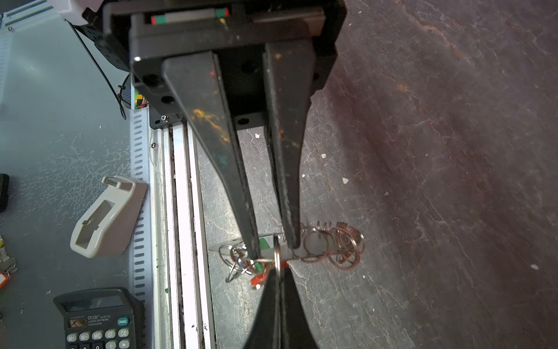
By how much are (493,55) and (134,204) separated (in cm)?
61.2

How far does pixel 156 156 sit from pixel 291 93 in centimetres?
35.7

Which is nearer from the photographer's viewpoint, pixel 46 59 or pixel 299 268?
pixel 299 268

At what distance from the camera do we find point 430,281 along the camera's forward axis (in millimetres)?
255

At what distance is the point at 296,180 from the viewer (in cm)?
8.5

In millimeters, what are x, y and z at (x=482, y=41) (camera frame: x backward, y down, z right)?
(-308, -188, 326)

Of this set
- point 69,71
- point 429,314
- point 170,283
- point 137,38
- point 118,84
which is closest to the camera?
point 137,38

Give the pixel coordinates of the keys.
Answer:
(241,262)

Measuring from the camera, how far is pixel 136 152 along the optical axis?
36.8 cm

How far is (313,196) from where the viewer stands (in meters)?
0.301

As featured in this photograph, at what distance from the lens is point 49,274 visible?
34.5 centimetres

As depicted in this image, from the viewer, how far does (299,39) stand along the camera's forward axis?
81 millimetres

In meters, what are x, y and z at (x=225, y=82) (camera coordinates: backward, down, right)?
(-0.095, -0.039, -0.024)

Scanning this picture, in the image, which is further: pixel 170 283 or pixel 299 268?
pixel 170 283

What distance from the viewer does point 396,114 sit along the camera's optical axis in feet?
1.005

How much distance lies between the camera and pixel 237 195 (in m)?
0.081

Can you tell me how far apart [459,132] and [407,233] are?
15.9 centimetres

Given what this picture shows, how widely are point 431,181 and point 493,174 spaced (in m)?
0.078
